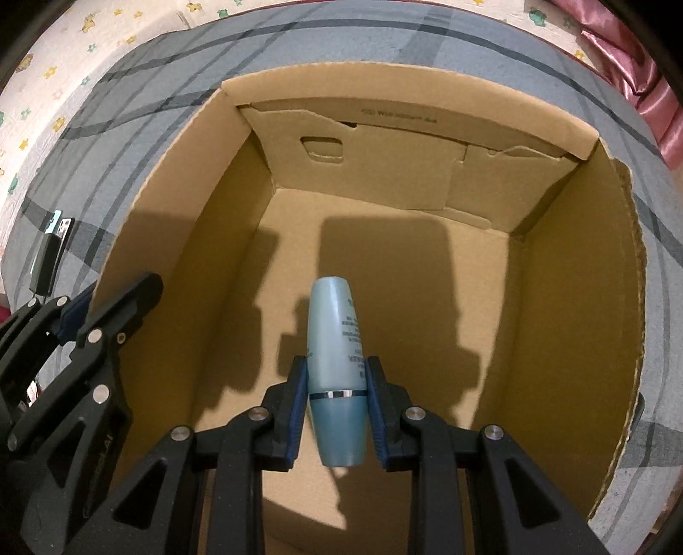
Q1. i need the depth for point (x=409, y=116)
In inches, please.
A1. about 4.2 inches

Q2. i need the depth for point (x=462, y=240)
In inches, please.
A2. about 6.8 inches

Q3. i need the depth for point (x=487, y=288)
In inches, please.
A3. about 6.3 inches

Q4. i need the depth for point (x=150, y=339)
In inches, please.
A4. about 4.7 inches

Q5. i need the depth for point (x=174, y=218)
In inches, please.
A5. about 4.6 inches

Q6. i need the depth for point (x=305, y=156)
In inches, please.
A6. about 6.3 inches

